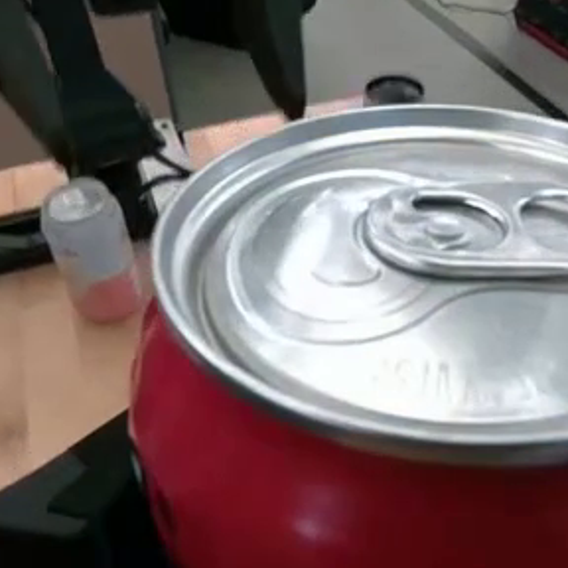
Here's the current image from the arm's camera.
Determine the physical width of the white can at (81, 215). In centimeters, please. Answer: About 6.0 centimeters.
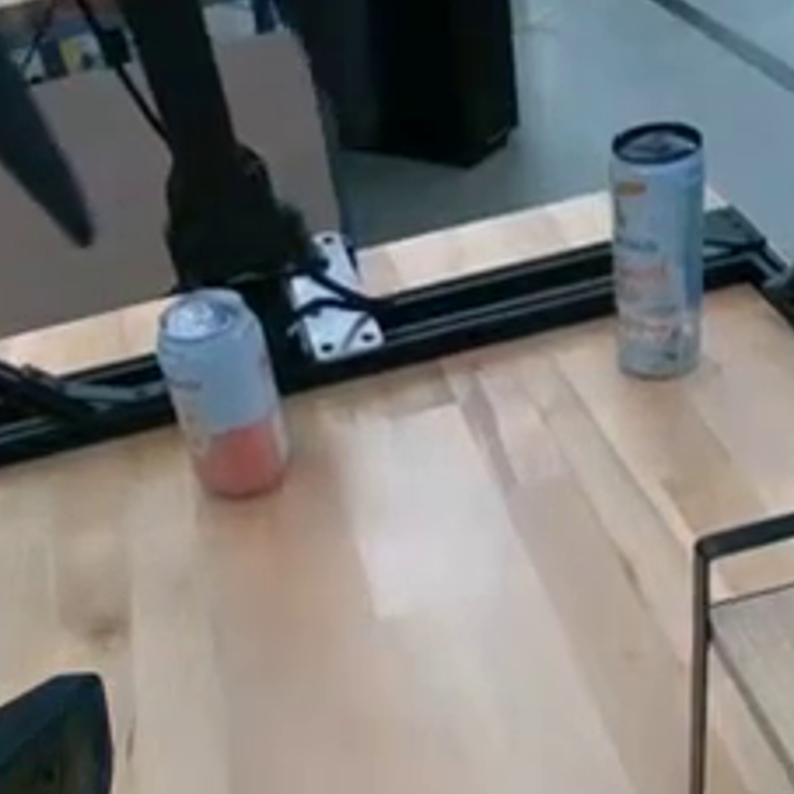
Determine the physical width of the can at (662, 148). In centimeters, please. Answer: About 5.4 centimeters.
